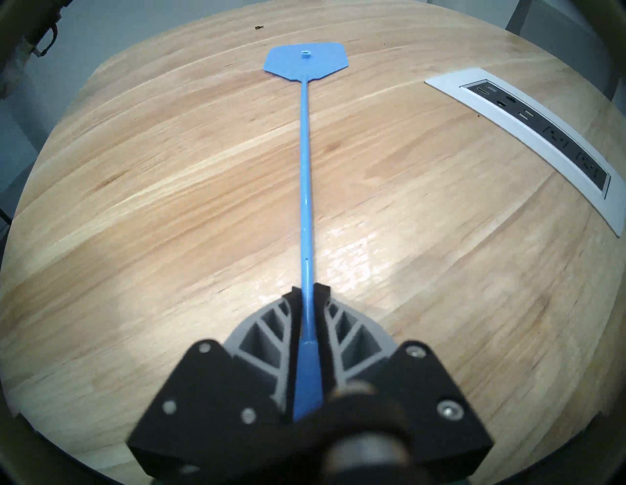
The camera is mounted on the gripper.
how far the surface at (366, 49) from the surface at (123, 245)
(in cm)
About 37.2 cm, straight-line.
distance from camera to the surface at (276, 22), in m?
0.422 m, roughly.
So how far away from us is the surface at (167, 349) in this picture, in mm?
Approximately 109 mm.
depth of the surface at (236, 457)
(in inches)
I'd estimate 1.6 in.
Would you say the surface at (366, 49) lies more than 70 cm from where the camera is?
No.
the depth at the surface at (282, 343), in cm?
The depth is 8.0 cm.
